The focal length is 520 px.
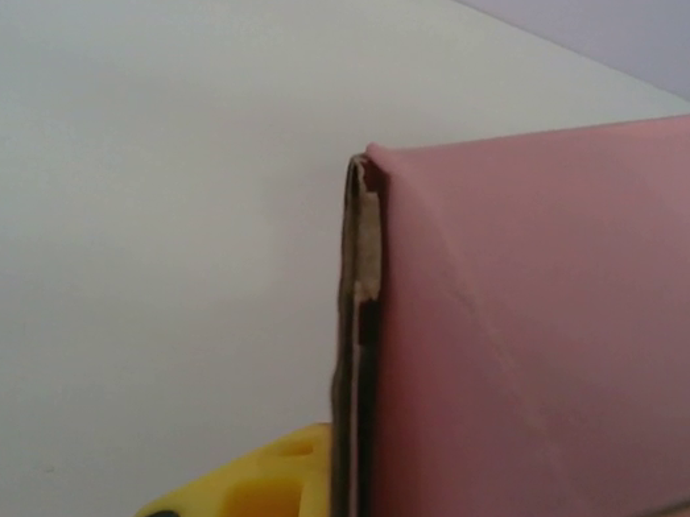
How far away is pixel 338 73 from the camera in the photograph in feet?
1.277

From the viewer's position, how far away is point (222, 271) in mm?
287

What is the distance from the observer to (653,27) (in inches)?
18.65

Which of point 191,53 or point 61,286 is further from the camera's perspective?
point 191,53

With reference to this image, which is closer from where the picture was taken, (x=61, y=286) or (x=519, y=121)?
(x=61, y=286)

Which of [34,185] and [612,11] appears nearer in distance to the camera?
[34,185]

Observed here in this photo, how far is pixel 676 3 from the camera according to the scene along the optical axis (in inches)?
17.76

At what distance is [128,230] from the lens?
0.920 ft

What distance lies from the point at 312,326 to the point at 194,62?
0.199 meters

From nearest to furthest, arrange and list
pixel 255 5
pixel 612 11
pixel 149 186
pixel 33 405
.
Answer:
1. pixel 33 405
2. pixel 149 186
3. pixel 255 5
4. pixel 612 11

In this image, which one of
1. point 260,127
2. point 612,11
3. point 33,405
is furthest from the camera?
point 612,11

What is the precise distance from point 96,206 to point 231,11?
0.632ft

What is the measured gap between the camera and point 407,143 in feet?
1.246

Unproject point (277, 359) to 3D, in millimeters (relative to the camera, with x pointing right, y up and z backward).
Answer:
(-35, -53, -274)

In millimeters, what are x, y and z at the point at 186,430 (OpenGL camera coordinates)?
(-75, -81, -244)

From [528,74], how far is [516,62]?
1.6 centimetres

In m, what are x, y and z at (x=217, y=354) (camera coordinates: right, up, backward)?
(-0.065, -0.049, -0.265)

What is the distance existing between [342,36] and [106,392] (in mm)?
313

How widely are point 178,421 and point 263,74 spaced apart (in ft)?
0.787

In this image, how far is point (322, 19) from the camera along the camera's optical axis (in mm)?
412

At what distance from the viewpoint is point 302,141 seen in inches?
13.69

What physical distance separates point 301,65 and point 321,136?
66 mm

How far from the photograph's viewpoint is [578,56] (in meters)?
0.515
